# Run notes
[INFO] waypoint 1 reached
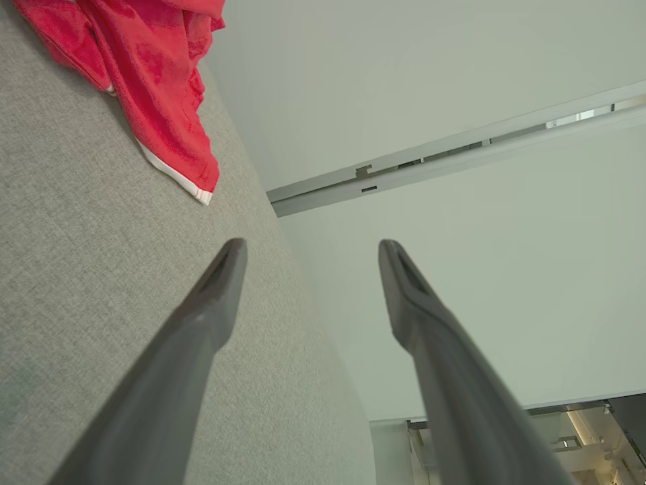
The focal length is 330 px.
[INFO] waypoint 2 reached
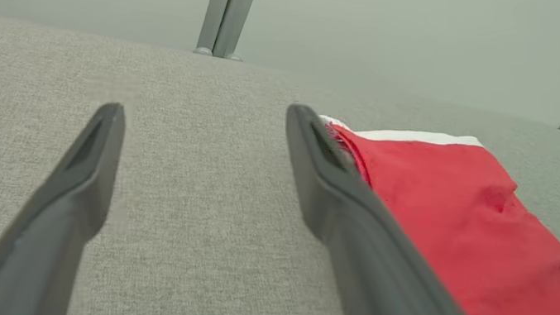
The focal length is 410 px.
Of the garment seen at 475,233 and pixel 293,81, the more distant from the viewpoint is pixel 293,81.
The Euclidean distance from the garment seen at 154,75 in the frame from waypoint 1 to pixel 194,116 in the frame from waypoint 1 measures 7.3 centimeters.
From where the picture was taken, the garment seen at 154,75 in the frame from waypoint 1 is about 21.1 centimeters away.
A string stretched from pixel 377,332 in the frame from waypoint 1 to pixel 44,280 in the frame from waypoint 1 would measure 96.2 centimeters.
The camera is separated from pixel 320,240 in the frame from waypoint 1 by 84.4 centimeters.
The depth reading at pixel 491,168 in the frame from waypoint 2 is 33.2 centimeters.
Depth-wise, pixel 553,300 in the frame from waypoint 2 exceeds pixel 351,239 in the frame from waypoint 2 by 18.7 centimeters.
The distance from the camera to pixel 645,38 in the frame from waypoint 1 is 55.9 centimeters.
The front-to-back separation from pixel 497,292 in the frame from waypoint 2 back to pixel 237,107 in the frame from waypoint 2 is 11.3 centimeters.
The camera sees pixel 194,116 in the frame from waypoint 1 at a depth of 28.4 centimeters.
